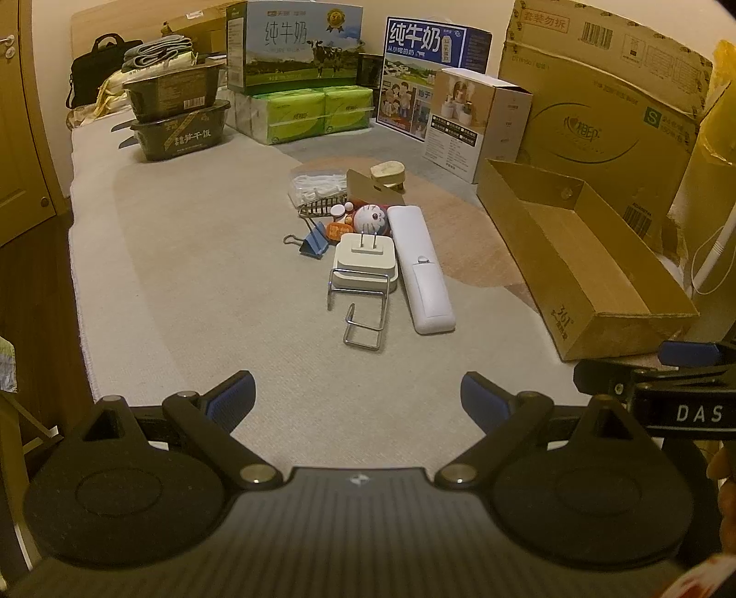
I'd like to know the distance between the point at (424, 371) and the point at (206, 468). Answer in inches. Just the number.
9.1
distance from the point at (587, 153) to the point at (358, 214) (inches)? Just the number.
17.4
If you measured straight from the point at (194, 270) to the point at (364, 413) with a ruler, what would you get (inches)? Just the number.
8.9
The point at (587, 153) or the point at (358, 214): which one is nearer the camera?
point at (358, 214)
